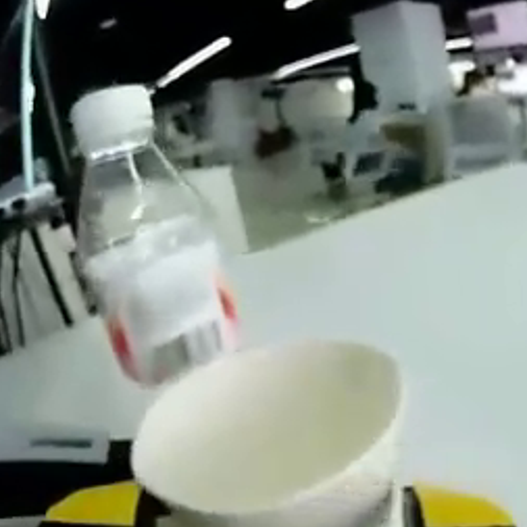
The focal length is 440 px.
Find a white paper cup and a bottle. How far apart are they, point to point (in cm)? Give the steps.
White paper cup: at (271, 446), depth ≈ 12.1 cm
Bottle: at (151, 259), depth ≈ 15.6 cm
Gap across the image ≈ 7.1 cm
Depth gap = 15.6 - 12.1 = 3.5 cm
Distance = sqrt(gap across the image^2 + depth gap^2) = sqrt(7.1^2 + 3.5^2) = 7.9 cm
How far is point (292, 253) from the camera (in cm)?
50.9
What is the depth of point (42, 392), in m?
0.31
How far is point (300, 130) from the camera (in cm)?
551.5
